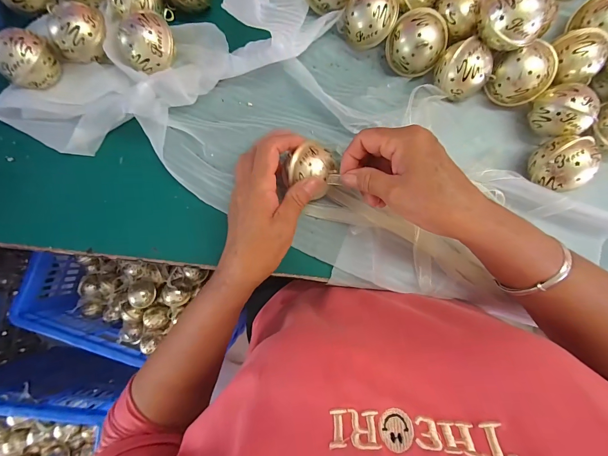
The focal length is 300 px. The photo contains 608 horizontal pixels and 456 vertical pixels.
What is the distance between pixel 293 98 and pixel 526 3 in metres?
0.23

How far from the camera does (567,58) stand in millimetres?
298

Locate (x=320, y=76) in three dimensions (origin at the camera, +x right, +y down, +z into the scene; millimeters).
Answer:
(20, -174, 342)

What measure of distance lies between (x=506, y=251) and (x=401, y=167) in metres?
0.10

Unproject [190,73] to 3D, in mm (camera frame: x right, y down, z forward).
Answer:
(-122, -165, 319)

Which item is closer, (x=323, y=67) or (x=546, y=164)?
(x=546, y=164)

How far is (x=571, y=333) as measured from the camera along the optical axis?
0.26 m

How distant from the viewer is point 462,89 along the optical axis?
0.30 meters

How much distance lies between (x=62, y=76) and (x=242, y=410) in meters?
0.39

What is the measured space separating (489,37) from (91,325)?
37.35 inches

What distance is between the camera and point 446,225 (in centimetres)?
22.0

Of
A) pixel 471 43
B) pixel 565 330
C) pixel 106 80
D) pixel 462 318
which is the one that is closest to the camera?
pixel 462 318

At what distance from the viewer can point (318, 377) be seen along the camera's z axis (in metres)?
0.20

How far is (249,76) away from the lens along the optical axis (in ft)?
1.09

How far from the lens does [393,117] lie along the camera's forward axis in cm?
30.6

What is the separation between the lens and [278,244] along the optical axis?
0.821 feet

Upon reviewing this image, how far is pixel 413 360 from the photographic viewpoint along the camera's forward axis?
207 millimetres

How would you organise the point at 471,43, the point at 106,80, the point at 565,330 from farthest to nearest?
the point at 106,80 > the point at 471,43 > the point at 565,330

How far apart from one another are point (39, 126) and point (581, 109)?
1.823 feet

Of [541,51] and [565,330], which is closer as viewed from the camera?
[565,330]

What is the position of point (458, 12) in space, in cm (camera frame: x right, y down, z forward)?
(15.7, -21.8, 30.2)

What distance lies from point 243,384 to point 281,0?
36.9cm
